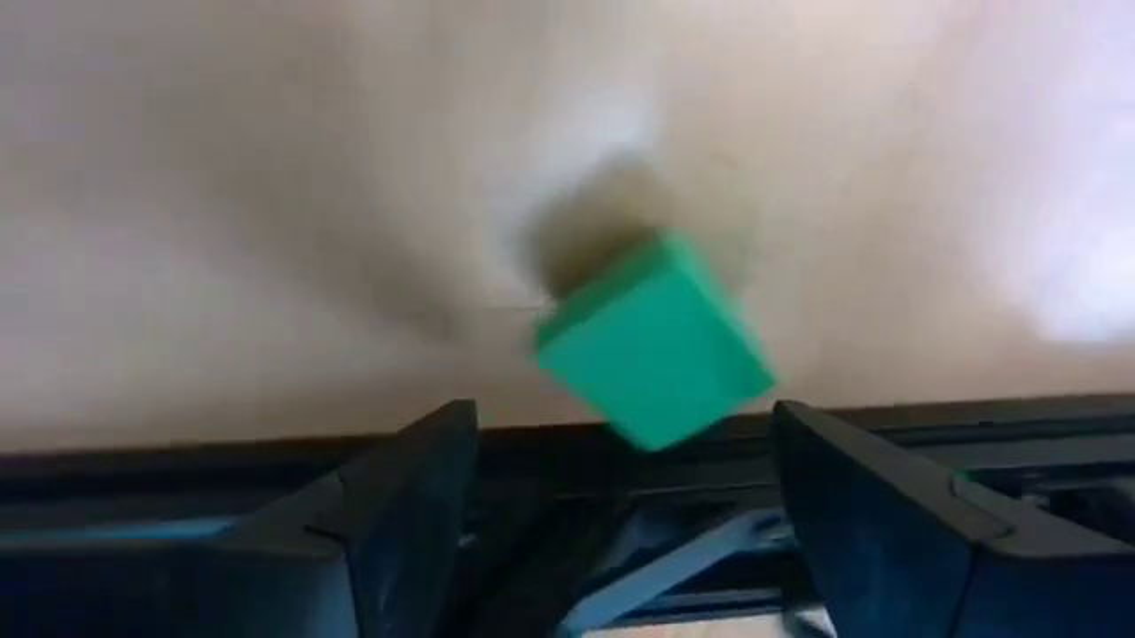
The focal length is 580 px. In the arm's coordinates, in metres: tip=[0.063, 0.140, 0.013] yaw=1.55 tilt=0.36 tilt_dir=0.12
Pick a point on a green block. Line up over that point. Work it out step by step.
Green block: pixel (655, 346)
Going straight down, the gripper lands at: (624, 415)
Gap right in the picture ≈ 0.005 m
Gap up in the picture ≈ 0.016 m
Picture right, in the arm's axes = (cos(yaw), sin(yaw)) = (cos(1.55), sin(1.55)) = (0.021, 1.000)
Picture up, in the arm's axes = (-sin(yaw), cos(yaw)) = (-1.000, 0.021)
Move = gap right × picture right + gap up × picture up = 0.005 × (0.021, 1.000) + 0.016 × (-1.000, 0.021) = (-0.016, 0.005) m
Target = tip + move = (0.063, 0.140) + (-0.016, 0.005) = (0.047, 0.145) m
Length of the move = √((-0.016)² + 0.005²) = 0.017 m
Lined up to begin with (within 0.02 m)? 0.017 < 0.02, so yes
